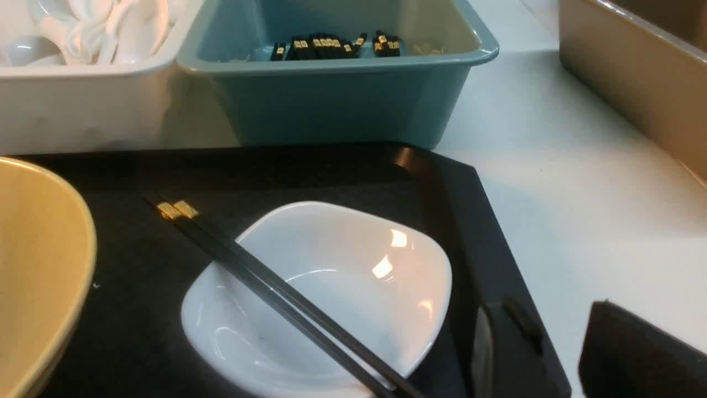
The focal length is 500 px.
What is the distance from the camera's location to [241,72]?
346 millimetres

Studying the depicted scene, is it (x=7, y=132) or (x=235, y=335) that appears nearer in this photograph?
(x=235, y=335)

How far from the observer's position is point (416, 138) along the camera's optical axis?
42.2 cm

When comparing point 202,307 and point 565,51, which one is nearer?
point 202,307

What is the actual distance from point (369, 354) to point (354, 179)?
18.9cm

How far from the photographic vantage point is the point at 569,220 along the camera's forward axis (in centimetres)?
35.8

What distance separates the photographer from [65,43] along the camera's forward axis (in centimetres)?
42.7

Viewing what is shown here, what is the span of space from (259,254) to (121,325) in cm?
8.6

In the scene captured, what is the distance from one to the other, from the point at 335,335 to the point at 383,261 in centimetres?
6.8

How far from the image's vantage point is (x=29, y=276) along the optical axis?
0.25 meters

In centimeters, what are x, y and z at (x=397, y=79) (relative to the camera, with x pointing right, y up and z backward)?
(2.4, 9.4, -36.6)

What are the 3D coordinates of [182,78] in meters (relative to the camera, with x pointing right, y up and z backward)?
(-0.160, 0.115, -0.445)

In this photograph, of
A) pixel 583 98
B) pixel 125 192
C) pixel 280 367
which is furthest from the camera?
pixel 583 98

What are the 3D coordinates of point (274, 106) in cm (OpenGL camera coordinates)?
(-6.8, 7.7, -38.0)

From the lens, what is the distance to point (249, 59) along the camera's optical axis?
54.5cm

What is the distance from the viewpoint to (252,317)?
10.78 inches

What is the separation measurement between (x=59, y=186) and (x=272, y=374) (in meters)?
0.14

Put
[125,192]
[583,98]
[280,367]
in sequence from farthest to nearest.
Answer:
[583,98] → [125,192] → [280,367]

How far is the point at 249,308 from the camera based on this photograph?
277 millimetres

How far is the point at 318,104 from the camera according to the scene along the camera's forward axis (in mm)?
381

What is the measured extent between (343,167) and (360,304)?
148 millimetres

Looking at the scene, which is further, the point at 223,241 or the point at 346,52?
the point at 346,52

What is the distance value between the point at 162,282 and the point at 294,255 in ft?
0.28
